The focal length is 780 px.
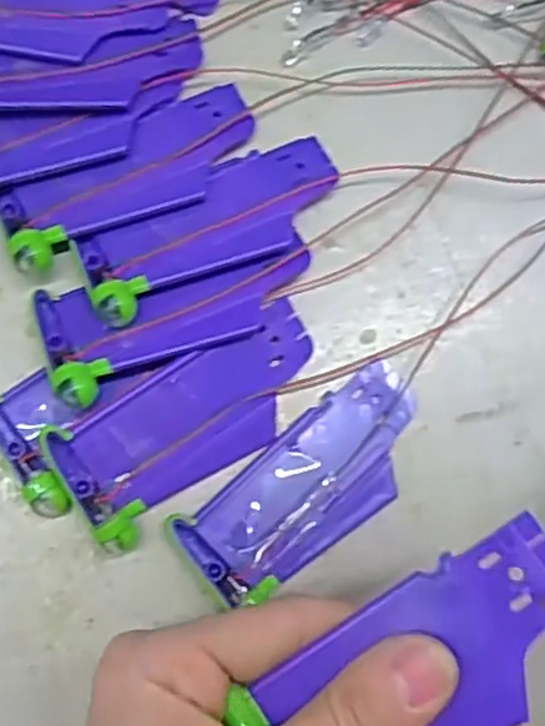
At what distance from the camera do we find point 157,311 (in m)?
0.245

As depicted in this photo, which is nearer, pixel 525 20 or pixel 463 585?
pixel 463 585

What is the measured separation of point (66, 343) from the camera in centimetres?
24.1

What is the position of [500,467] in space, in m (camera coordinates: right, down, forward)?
(0.075, 0.034, 0.261)

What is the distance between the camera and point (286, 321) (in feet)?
0.837

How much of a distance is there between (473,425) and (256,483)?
0.075m

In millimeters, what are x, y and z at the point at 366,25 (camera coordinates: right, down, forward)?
(32, -118, 278)

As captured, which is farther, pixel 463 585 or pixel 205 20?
pixel 205 20

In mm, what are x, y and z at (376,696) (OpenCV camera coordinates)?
(23, 74, 174)

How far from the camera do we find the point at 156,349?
0.795ft

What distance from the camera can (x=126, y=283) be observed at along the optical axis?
0.240 m

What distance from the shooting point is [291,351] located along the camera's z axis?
0.839ft

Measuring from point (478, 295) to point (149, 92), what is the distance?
12.9 cm

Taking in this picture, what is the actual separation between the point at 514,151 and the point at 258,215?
0.096 meters

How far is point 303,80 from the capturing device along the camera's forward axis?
268mm

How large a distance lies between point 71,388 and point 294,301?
0.261ft

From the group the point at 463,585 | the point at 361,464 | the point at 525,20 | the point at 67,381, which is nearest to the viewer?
the point at 463,585

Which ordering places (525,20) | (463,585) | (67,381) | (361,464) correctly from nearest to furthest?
(463,585) < (67,381) < (361,464) < (525,20)

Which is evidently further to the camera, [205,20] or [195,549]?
[205,20]

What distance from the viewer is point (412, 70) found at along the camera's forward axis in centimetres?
27.9

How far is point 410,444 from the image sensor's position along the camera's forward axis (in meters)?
0.262

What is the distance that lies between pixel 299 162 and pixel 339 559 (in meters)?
0.131

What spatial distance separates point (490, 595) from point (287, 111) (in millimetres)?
170
